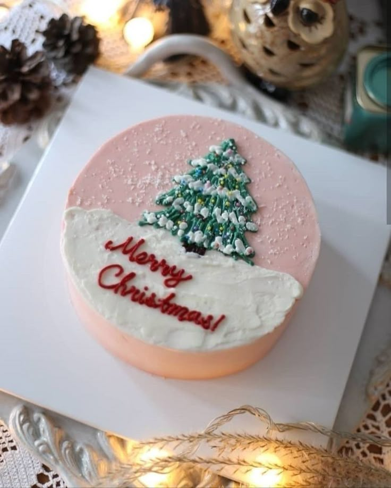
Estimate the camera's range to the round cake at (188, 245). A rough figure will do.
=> 23 in.
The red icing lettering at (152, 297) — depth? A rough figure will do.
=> 22 in.
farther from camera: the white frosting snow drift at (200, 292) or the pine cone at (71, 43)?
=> The pine cone.
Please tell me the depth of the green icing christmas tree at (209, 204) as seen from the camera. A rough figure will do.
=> 23 in.
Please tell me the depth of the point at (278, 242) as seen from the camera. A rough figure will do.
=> 23 in.
